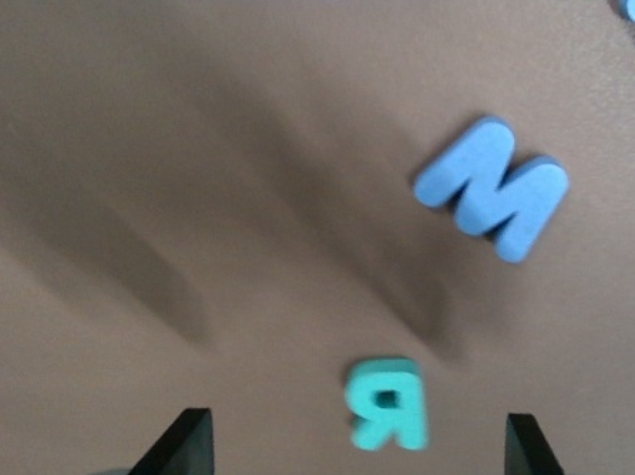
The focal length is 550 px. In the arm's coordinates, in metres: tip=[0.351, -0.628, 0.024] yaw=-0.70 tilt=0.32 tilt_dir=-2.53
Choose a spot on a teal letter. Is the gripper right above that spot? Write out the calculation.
Teal letter: at (390, 404)
Where the gripper would land: (369, 395)
Offset right in the picture ≈ 0.007 m
Offset up in the picture ≈ -0.005 m
Picture right, in the arm's axes = (cos(yaw), sin(yaw)) = (cos(-0.70), sin(-0.70)) = (0.765, -0.644)
Picture up, in the arm's axes = (-sin(yaw), cos(yaw)) = (0.644, 0.765)
Move = offset right * picture right + offset up * picture up = 0.007 * (0.765, -0.644) + (-0.005) * (0.644, 0.765) = (0.002, -0.008) m
New position = tip + move = (0.351, -0.628) + (0.002, -0.008) = (0.353, -0.636) m
Distance to move = sqrt(0.002^2 + (-0.008)^2) = 0.008 m
Lined up (within 0.02 m)? 0.008 < 0.02, so yes
